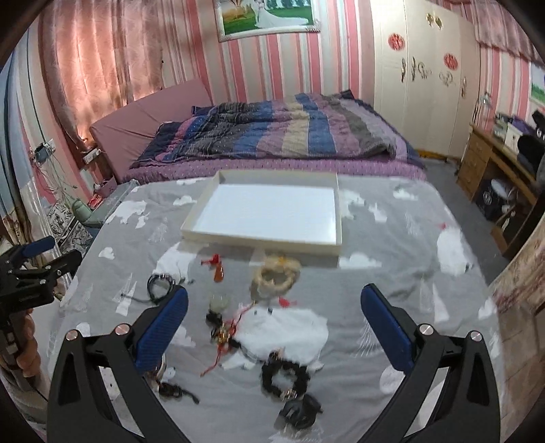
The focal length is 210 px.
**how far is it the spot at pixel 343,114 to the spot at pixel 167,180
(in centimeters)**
155.2

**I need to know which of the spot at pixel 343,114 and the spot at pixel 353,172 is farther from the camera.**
spot at pixel 343,114

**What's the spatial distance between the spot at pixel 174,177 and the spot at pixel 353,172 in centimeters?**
112.8

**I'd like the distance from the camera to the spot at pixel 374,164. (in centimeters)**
107.2

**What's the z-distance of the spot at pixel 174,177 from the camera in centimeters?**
128.1

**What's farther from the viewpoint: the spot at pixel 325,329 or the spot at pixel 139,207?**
spot at pixel 139,207

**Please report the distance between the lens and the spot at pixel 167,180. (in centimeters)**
129.9

